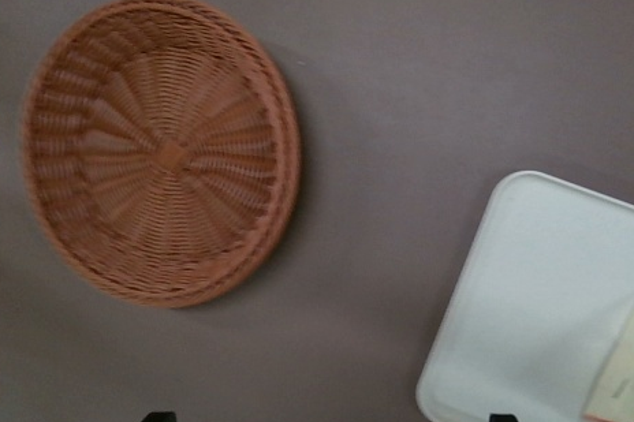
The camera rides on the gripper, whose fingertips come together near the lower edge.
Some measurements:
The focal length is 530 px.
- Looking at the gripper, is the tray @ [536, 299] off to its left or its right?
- Right.
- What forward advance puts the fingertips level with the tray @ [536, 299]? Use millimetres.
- 340 millimetres.
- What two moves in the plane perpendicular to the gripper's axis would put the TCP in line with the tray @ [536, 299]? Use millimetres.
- Right by 167 millimetres, down by 52 millimetres.
